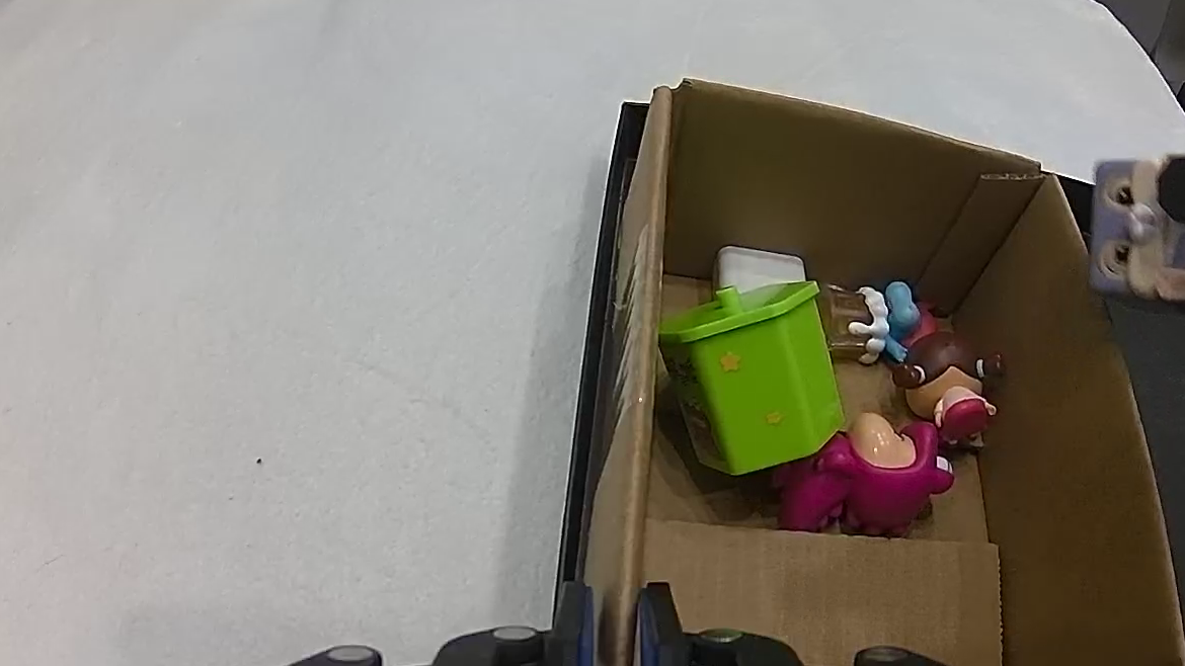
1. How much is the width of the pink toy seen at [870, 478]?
0.040 m.
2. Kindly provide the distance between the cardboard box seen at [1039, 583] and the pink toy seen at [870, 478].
0.071 m.
